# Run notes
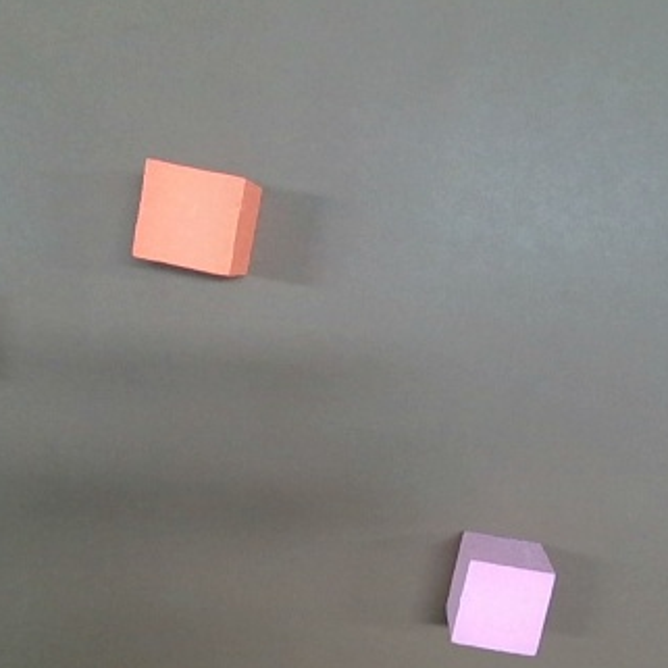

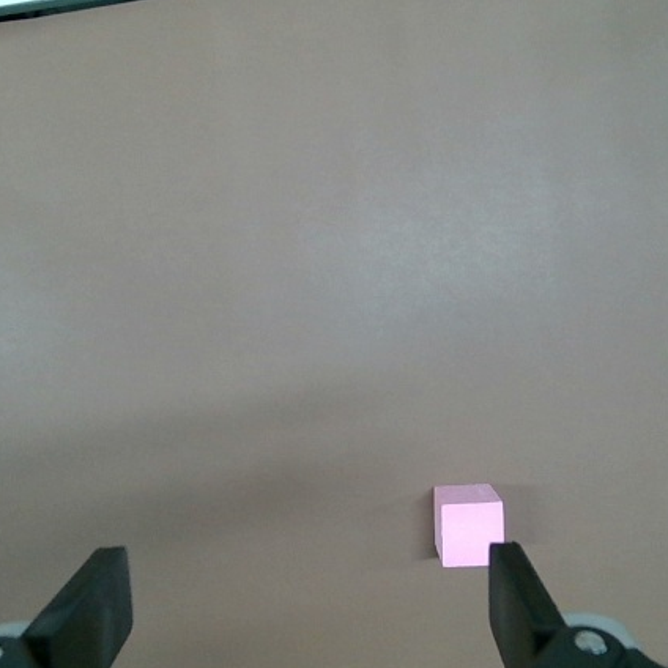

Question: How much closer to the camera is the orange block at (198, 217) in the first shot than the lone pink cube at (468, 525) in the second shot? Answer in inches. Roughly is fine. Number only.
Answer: 4

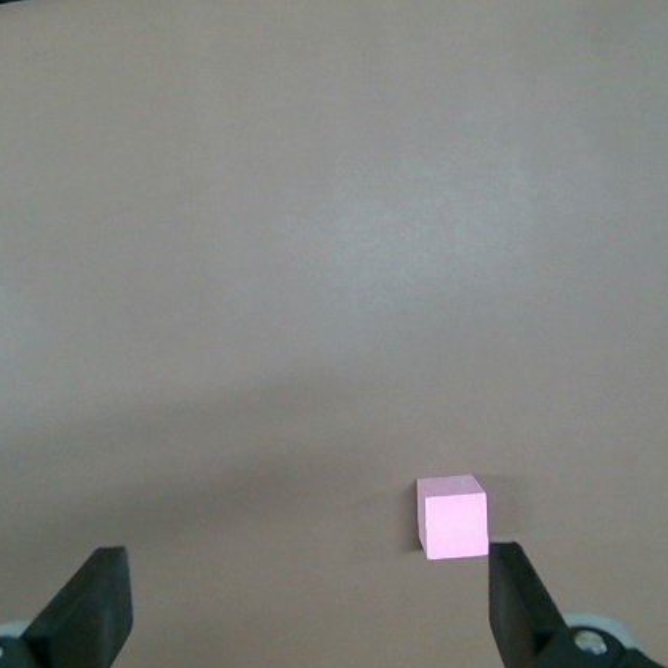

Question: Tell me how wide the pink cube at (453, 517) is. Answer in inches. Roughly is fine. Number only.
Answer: 3

